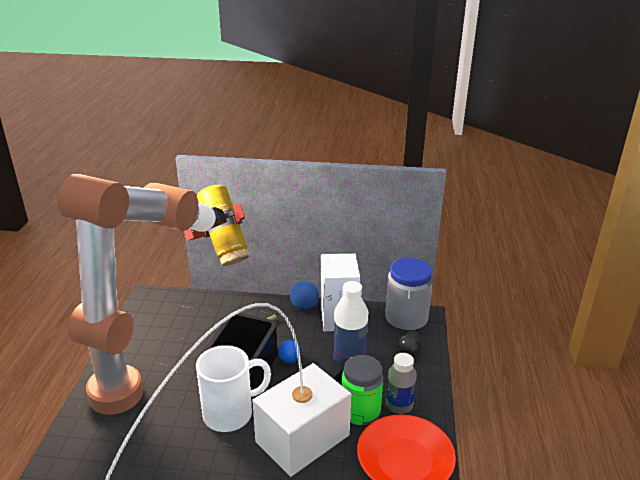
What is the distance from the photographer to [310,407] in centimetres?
91.7

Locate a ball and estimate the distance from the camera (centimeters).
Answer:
[304, 295], 121.8 centimeters

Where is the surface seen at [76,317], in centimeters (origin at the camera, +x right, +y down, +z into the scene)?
(-36.3, 11.5, 96.0)

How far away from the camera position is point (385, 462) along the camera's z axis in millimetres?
945

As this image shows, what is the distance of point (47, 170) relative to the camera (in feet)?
12.09

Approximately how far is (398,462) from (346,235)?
76.1 centimetres

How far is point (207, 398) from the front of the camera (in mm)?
967

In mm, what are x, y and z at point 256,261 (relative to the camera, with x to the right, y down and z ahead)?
(-167, 57, 1698)

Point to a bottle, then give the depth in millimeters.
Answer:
[401,384], 996 millimeters

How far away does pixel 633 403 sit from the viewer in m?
2.19

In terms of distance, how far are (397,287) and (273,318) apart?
241 mm

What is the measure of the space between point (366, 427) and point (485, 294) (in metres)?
1.82

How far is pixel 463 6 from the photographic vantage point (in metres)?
4.00

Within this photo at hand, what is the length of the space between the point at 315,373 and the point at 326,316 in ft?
0.71

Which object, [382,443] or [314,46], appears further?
[314,46]

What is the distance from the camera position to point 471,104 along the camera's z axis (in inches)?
166.19

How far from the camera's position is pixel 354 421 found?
39.37 inches

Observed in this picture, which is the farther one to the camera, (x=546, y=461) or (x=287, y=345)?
(x=546, y=461)

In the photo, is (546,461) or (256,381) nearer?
(256,381)
